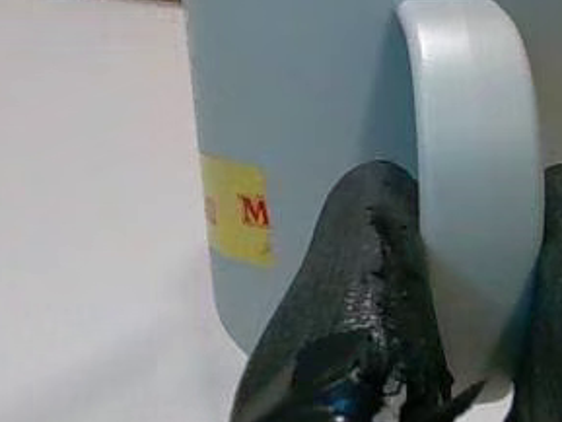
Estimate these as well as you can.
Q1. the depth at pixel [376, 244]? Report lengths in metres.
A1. ~0.07 m

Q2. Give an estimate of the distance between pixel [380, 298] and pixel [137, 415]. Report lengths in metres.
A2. ~0.21 m

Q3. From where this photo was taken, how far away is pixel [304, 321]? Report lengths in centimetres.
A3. ~7 cm

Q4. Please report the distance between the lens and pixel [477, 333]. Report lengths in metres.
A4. ~0.08 m

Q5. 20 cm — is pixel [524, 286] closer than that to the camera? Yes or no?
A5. yes

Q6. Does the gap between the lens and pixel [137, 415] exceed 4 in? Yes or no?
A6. yes

